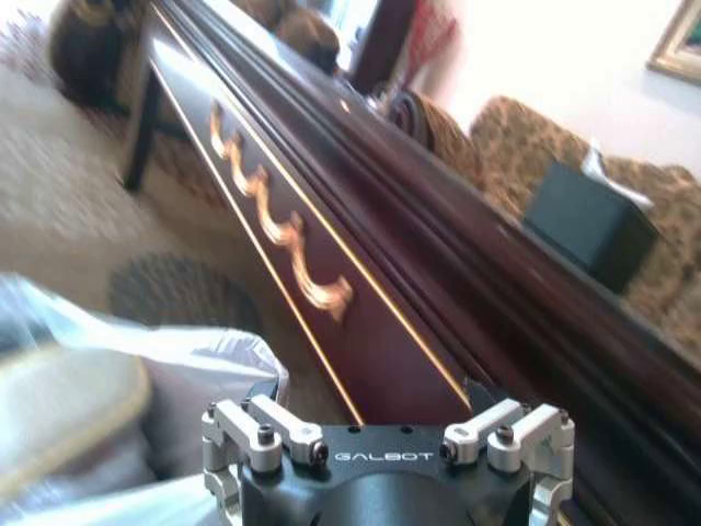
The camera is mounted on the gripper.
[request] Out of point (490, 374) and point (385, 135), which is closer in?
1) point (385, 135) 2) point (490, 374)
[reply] 2)
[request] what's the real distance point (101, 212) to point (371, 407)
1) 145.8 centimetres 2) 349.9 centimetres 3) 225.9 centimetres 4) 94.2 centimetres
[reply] 4)
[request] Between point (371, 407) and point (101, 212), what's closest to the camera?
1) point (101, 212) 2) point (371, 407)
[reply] 2)
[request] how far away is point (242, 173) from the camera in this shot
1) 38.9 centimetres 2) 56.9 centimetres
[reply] 2)
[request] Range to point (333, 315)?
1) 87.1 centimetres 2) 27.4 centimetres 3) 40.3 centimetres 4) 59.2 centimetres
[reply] 3)
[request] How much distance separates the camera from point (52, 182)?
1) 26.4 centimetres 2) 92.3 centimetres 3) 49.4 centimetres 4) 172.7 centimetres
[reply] 2)
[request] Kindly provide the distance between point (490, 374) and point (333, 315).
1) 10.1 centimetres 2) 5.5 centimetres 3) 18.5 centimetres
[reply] 3)
